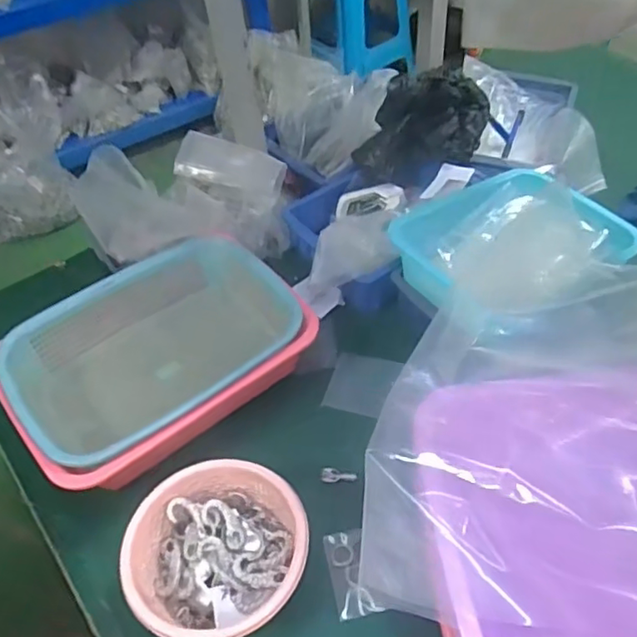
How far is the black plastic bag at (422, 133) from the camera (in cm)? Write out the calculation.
Endpoints: (355, 149), (476, 149)
Physical size ~ 17.4 cm
Size in pixels = 476 - 355 = 121 px
Focal length ~ 600 px
Distance = focal length * physical size / size in pixels = 600 * 17.4 / 121 = 86.3 cm
